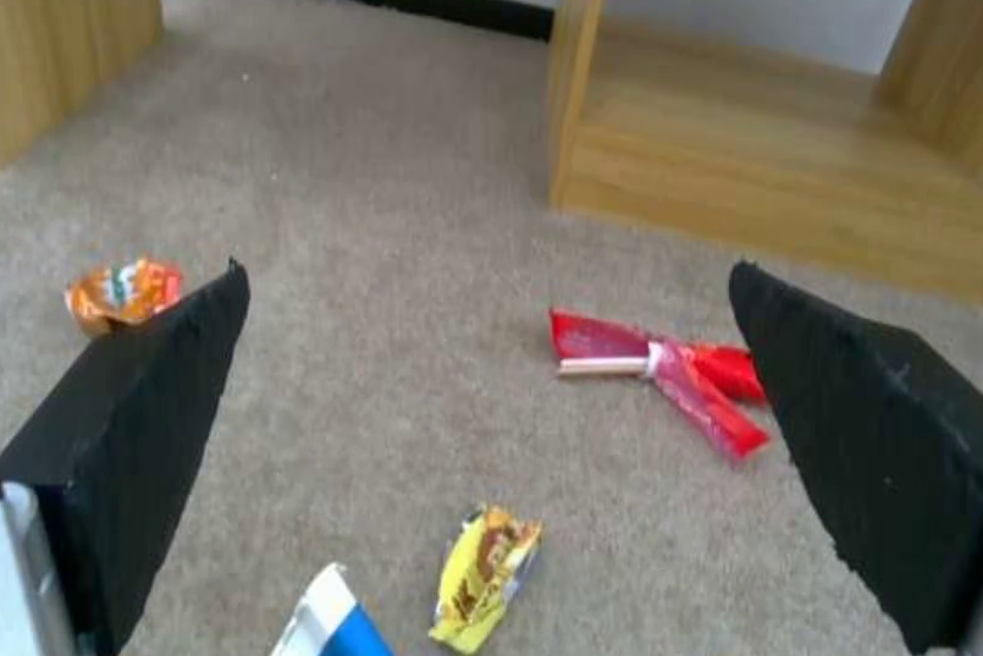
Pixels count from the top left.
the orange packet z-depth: 52.4 cm
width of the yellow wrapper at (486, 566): 5.2 cm
